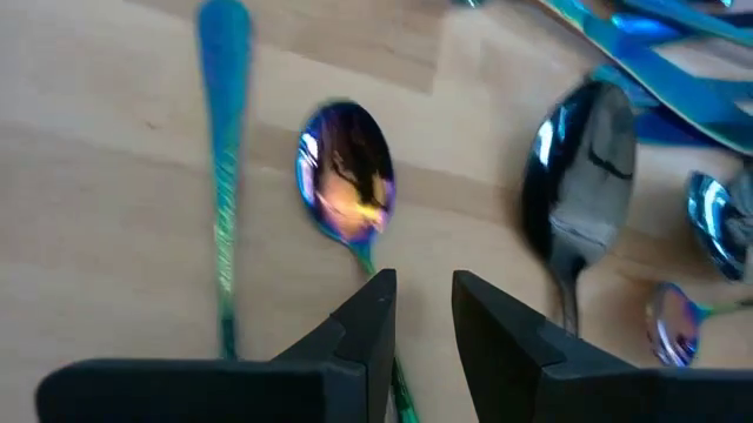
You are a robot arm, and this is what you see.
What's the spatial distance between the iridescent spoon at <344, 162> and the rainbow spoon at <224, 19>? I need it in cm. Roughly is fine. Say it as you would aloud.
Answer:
six centimetres
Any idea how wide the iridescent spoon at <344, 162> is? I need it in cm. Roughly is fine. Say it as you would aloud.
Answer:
three centimetres
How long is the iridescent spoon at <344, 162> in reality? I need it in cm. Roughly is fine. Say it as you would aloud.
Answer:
six centimetres
